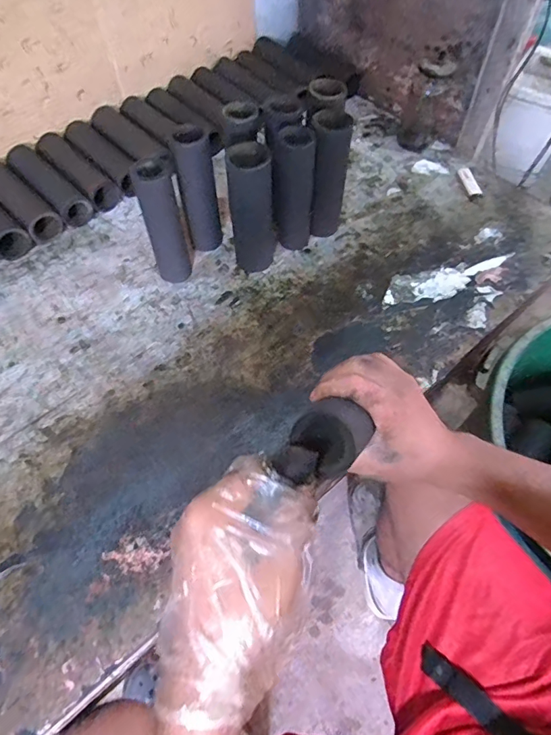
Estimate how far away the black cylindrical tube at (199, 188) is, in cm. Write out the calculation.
Opposite edges: (185, 124), (213, 250)
True span ~ 18.3 cm
Span in the image = sqrt((213 - 185)**2 + (250 - 124)**2) = 129 px
Focal length ~ 450 px
Depth = focal length * true span / span in the image = 450 * 18.3 / 129 = 63.8 cm
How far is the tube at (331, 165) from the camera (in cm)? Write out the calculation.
Opposite edges: (330, 109), (330, 236)
True span ~ 18.3 cm
Span in the image = 236 - 109 = 127 px
Depth = focal length * true span / span in the image = 450 * 18.3 / 127 = 64.8 cm
